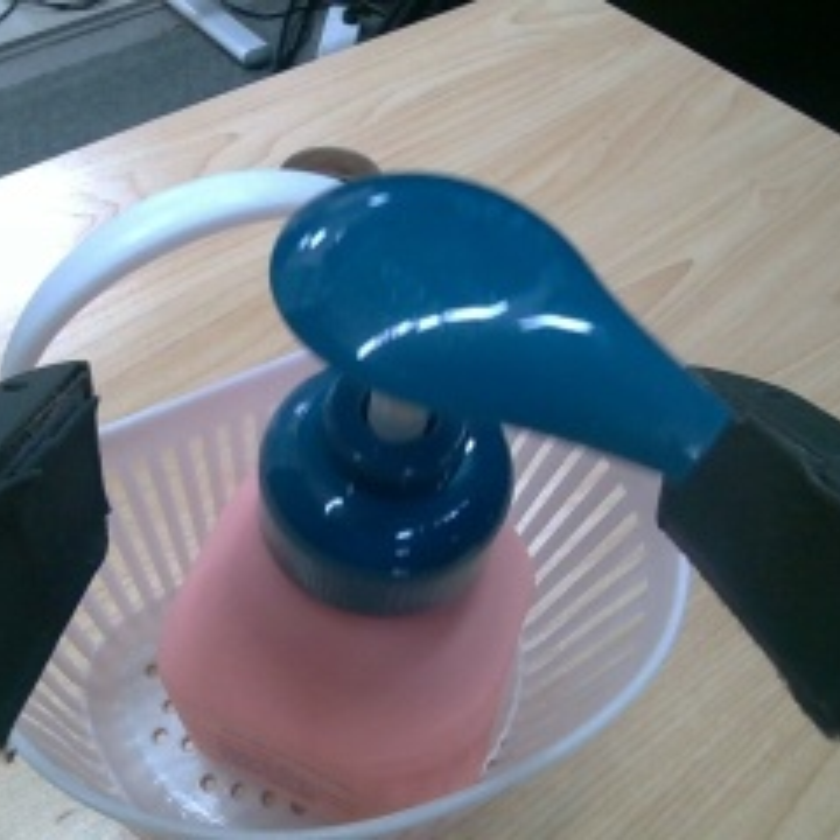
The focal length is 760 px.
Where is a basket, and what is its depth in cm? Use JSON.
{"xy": [103, 736], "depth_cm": 20.4}
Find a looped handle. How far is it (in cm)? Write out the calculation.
Position in the image: (229, 201)
Edges: (16, 326), (280, 168)
Apparent size = √((280 - 16)² + (326 - 168)²) = 308 px
Real size ≈ 5.2 cm
Depth = focal length × real size / apparent size = 760 × 5.2 / 308 = 12.8 cm
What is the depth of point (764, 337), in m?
0.311
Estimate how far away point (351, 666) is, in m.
0.122
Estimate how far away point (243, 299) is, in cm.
30.7
